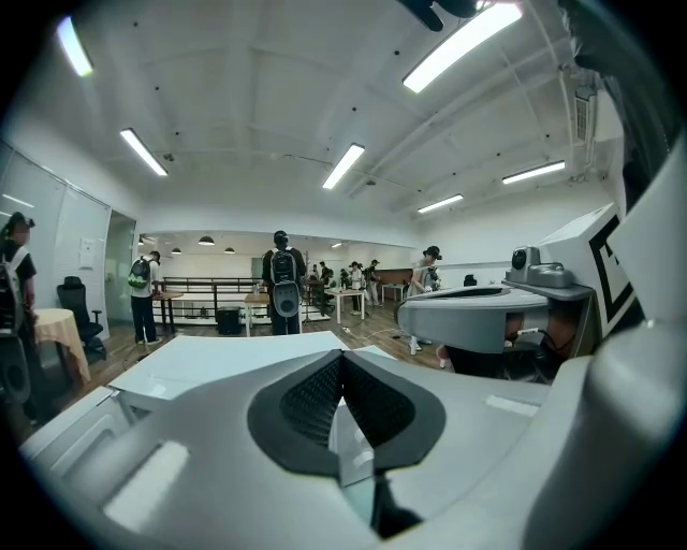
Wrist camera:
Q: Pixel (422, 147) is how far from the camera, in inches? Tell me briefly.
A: Pixel (422, 147) lies at roughly 91.2 inches from the camera.
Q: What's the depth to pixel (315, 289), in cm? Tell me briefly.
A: Pixel (315, 289) sits 447.6 centimetres from the camera.
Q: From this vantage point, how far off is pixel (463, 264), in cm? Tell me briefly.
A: Pixel (463, 264) is at a depth of 401.2 centimetres.
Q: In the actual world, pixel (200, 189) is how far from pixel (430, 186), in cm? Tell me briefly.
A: Going straight from pixel (200, 189) to pixel (430, 186) covers 536.2 centimetres.
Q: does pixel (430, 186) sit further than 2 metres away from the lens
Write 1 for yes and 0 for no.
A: 1
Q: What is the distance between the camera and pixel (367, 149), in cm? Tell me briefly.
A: Measured from the camera, pixel (367, 149) is 262.4 centimetres away.
